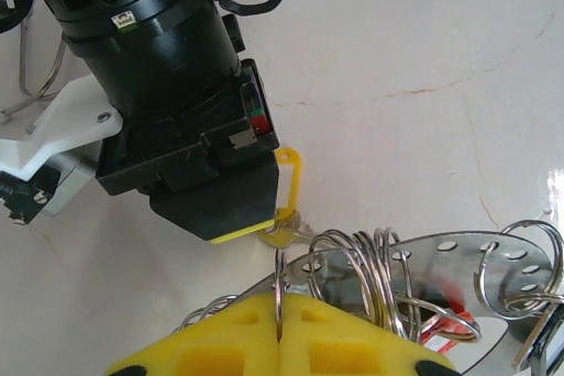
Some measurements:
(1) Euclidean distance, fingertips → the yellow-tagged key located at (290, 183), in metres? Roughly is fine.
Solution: roughly 0.17 metres
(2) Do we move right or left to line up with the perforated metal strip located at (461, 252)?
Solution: right
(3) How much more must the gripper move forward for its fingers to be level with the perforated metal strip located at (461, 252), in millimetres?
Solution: roughly 25 millimetres
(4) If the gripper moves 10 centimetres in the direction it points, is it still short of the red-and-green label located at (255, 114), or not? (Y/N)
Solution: N
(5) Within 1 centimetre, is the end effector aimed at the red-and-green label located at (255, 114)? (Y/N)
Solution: N
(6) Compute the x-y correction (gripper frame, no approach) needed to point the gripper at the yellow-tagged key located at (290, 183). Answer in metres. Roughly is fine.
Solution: 0.01 metres right and 0.05 metres down
